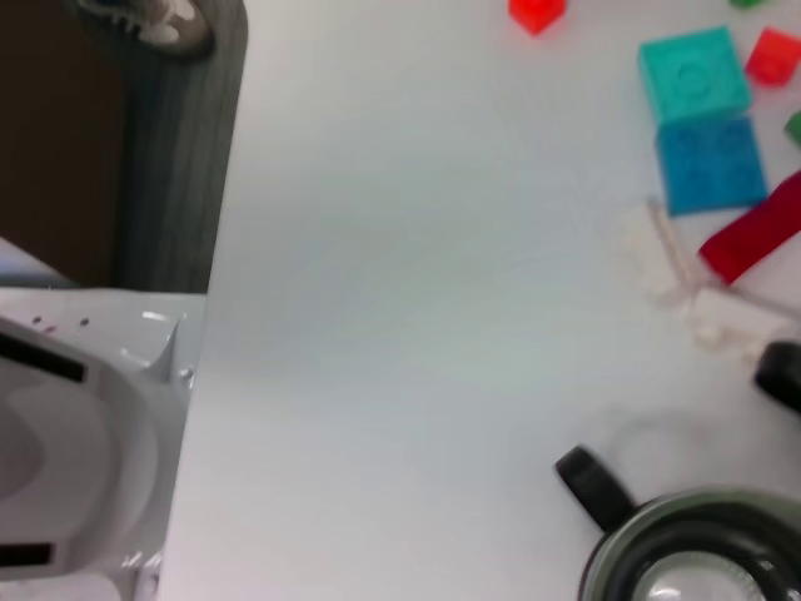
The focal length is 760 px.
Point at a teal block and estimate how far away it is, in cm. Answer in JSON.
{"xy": [693, 78], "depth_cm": 27.0}
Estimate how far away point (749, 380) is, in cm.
25.1
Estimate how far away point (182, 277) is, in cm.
73.8
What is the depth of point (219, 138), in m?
0.78
